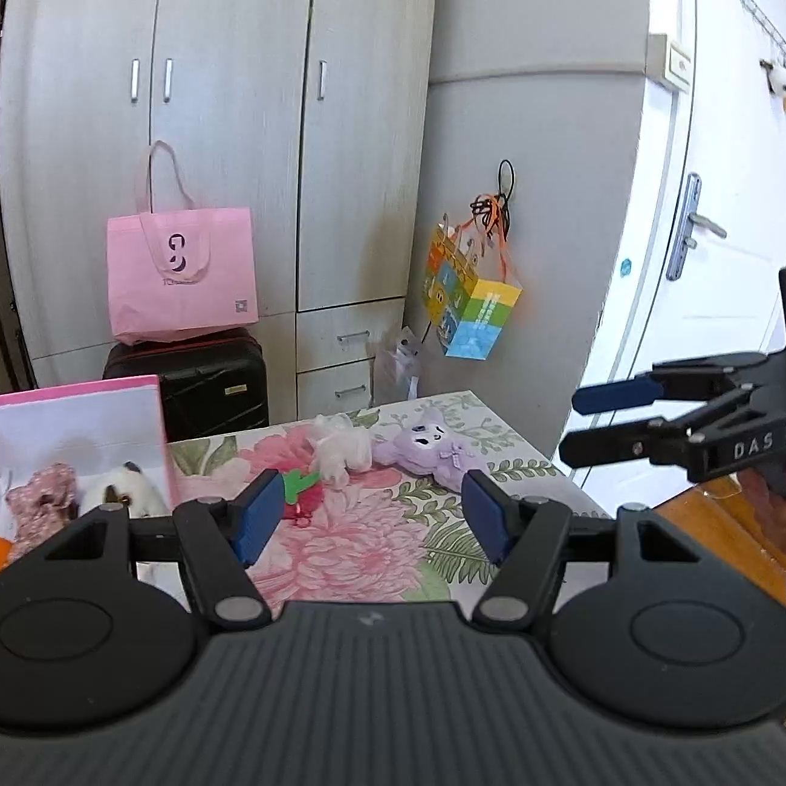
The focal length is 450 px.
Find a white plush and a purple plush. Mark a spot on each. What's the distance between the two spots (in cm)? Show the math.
White plush: pixel (341, 446), depth ≈ 43.7 cm
Purple plush: pixel (425, 448), depth ≈ 44.4 cm
Gap in the image plane ≈ 8.3 cm
Depth gap = 44.4 − 43.7 = 0.7 cm
Straight-line distance = √(gap in the image plane² + depth gap²) = √(8.3² + 0.7²) = 8.3 cm
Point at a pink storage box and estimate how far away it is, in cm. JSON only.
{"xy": [92, 427], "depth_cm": 36.7}
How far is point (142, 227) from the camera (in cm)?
81.1
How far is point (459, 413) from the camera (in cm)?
57.2
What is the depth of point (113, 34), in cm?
61.4
